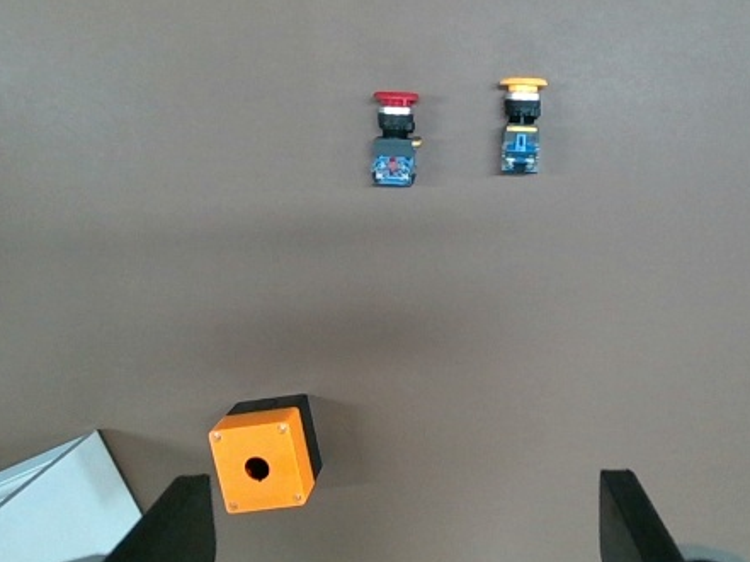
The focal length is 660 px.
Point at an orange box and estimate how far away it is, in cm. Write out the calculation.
Position in the image: (266, 453)
Endpoints: (257, 400), (274, 507)
Size in the image = √((274 - 257)² + (507 - 400)²) = 108 px
True size ≈ 9.7 cm
Depth = focal length × true size / size in the image = 660 × 9.7 / 108 = 59.3 cm
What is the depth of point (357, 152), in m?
0.574
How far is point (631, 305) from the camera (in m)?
0.584
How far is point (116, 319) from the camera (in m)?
0.612
